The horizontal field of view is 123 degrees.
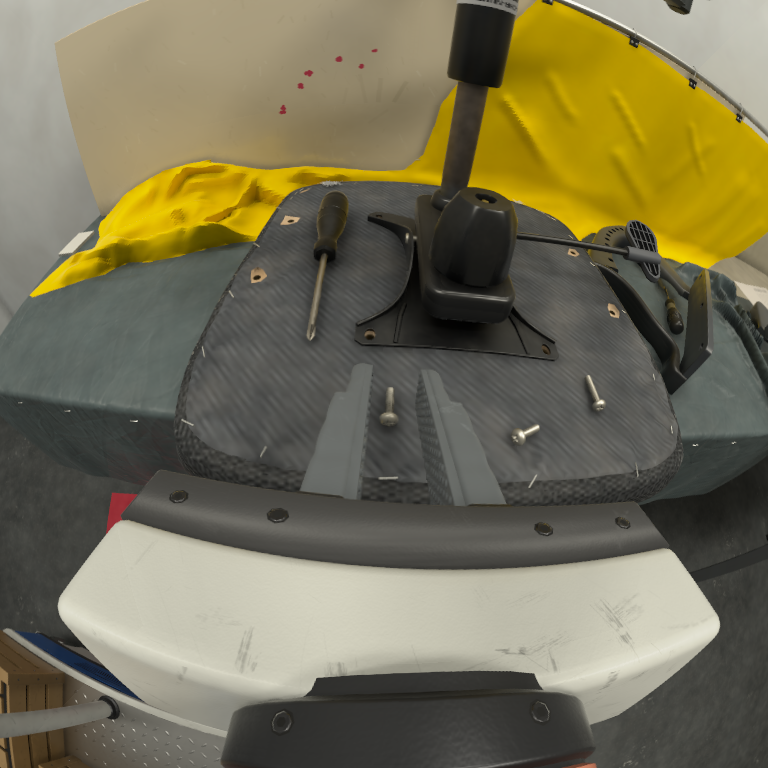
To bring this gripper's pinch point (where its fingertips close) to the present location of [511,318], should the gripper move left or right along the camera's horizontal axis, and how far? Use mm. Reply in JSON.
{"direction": "right", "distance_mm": 108}

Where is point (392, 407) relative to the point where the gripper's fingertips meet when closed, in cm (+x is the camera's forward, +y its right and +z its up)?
(2.9, -0.1, -1.4)

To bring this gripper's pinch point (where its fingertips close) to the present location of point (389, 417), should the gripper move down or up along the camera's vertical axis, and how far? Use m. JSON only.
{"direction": "down", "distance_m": 0.020}

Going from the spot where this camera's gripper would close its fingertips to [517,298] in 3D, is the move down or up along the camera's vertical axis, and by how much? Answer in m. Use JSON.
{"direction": "up", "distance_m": 0.085}

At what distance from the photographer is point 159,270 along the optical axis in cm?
41.2

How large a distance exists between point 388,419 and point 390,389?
2.7 centimetres

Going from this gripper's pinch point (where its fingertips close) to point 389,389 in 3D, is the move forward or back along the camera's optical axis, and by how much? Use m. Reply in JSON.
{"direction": "forward", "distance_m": 0.039}

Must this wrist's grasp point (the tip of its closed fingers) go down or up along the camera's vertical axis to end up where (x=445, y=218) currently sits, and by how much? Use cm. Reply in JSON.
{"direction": "up", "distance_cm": 12.1}

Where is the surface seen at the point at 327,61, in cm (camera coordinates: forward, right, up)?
(37.3, -8.4, 47.9)

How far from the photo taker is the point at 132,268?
0.411 m

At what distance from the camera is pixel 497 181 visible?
1.766 feet

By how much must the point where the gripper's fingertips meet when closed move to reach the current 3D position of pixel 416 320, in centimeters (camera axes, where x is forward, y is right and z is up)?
(8.5, 2.1, 5.4)

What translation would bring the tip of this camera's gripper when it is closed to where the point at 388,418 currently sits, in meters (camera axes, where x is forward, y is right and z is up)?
(0.019, -0.003, -0.021)

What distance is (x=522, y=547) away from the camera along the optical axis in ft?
0.214

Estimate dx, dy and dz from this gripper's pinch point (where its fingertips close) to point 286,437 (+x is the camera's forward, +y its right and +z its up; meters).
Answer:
(0.019, -0.070, -0.034)

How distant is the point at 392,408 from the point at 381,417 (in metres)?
0.011

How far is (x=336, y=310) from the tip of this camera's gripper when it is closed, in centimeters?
12.0

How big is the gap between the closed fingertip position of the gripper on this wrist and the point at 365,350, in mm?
74

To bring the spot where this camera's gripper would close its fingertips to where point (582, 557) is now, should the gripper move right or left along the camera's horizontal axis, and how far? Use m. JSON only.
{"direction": "right", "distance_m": 0.036}
